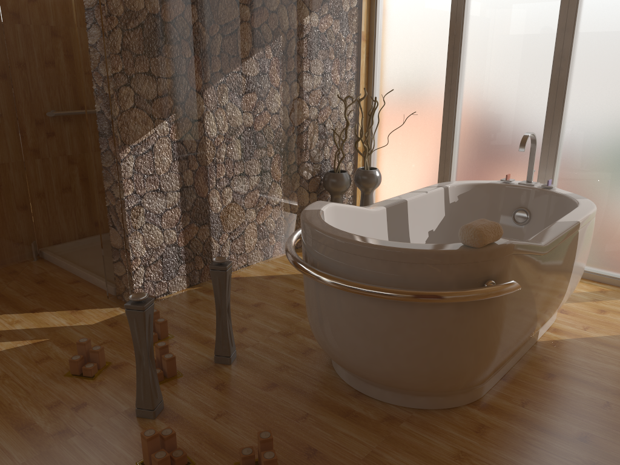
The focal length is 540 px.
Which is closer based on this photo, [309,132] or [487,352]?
[487,352]

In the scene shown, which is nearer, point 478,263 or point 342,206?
point 478,263

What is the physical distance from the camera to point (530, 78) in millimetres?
3314

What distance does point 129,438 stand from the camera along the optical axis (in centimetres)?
189

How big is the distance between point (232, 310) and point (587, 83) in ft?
7.90

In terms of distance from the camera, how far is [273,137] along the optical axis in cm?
341

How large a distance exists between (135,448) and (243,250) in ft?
5.55

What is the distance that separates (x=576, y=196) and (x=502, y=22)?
1.24 metres

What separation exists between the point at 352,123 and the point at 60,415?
2779 mm

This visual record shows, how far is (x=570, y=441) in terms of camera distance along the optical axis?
1884mm

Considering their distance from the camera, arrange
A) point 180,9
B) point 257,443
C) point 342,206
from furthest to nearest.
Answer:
point 180,9 > point 342,206 > point 257,443

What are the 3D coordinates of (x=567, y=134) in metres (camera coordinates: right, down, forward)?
(1.56, -0.59, 3.25)

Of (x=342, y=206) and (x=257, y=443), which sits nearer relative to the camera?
(x=257, y=443)

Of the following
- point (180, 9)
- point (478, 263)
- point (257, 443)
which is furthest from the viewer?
point (180, 9)

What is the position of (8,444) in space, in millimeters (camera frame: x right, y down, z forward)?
(-1041, 733, 1855)

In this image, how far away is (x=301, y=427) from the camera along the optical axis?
1.95 metres

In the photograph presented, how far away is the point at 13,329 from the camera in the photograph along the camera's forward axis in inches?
105

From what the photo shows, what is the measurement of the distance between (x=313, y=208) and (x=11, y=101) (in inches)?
89.0

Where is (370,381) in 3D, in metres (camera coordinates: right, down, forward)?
(0.23, 0.57, 2.05)

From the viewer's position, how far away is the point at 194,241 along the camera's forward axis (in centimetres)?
308

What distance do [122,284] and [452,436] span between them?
72.6 inches

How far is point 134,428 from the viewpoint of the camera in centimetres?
194

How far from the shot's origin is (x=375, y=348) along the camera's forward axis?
189cm
